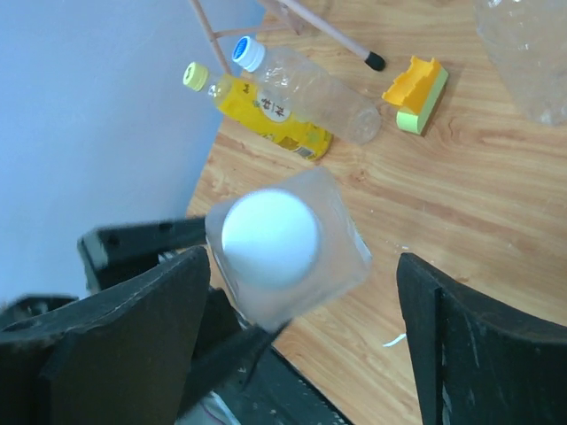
### Tell me the distance from the viewpoint to the white cap @ (249, 53).
Options: 15.4 in | 8.5 in
15.4 in

### If the end effector travels 9 in straight along where it's pointed, does it stop short of the yellow cap @ (197, 73)?
Options: No | Yes
Yes

### The slim yellow bottle within 40 in of the fingers' ends?
Options: No | Yes
Yes

### How far is the white cap @ (249, 53) laterally from where the fingertips are?
Options: right: 2.5 in | left: 2.5 in
left: 2.5 in

### Is the yellow cap @ (197, 73) located at the right of the gripper, in this picture?
Options: No | Yes
No

